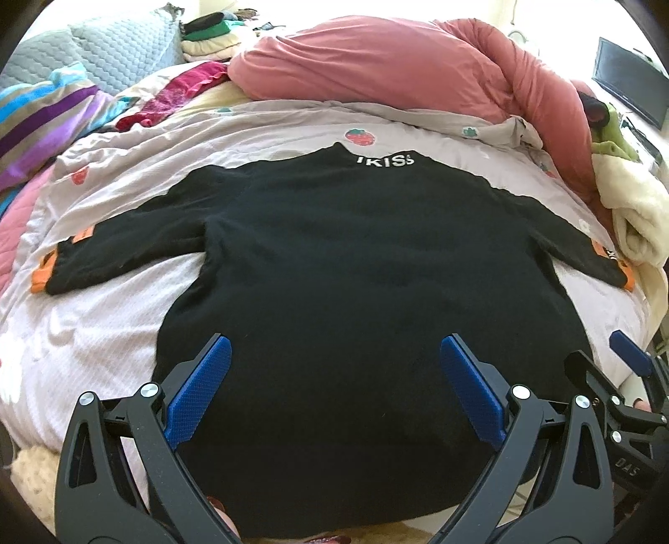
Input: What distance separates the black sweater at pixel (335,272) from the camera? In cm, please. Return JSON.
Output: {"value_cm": 22.5}
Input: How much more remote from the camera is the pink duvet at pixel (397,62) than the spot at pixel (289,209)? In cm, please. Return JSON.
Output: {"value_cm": 13.7}
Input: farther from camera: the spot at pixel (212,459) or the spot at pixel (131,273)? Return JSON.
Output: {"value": "spot at pixel (131,273)"}
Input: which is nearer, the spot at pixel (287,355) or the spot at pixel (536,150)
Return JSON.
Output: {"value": "spot at pixel (287,355)"}
